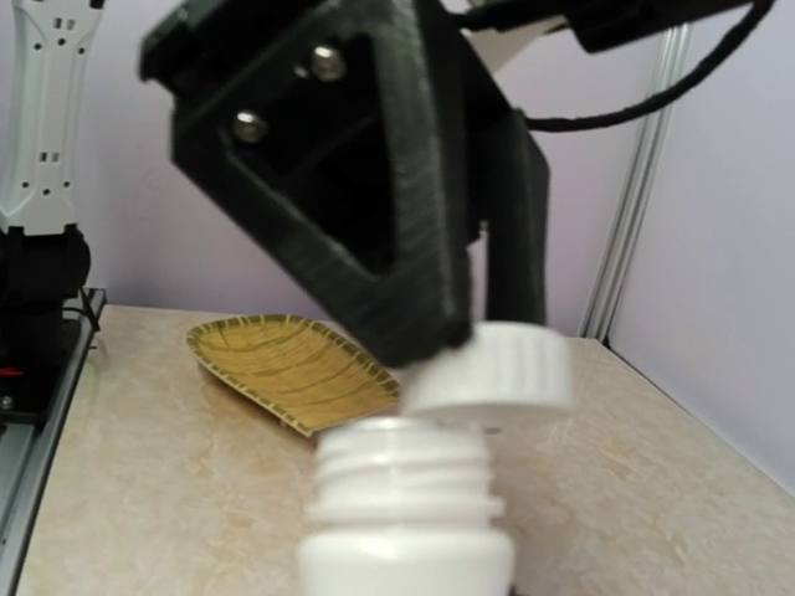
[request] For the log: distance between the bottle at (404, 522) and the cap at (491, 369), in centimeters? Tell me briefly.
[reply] Looks like 2.7cm.
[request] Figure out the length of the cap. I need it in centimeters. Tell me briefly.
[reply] I'd say 2.5cm.
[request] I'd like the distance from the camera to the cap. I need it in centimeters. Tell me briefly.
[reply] Somewhere near 9.3cm.
